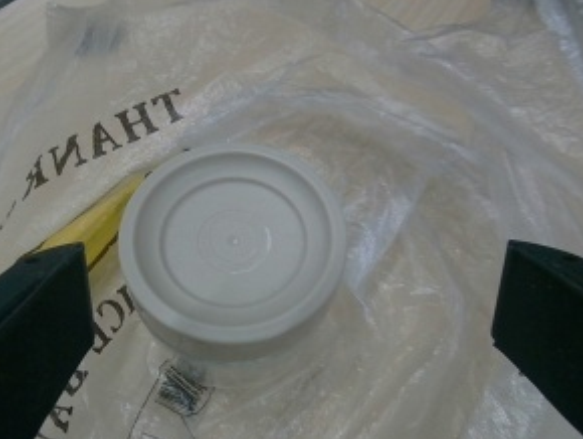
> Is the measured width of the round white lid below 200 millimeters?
yes
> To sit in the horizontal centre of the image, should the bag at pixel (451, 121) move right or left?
left
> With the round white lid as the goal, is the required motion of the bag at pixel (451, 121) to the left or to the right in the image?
left
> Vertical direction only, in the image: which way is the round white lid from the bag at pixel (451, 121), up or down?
down
